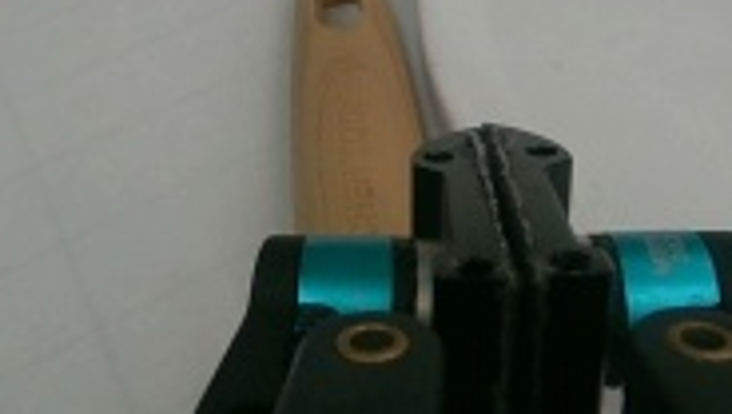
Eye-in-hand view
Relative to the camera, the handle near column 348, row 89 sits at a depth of 16 cm.
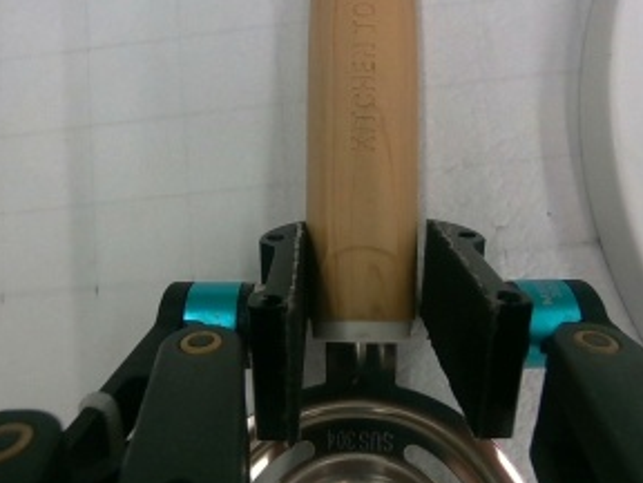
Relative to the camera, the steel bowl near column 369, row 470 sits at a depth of 9 cm.
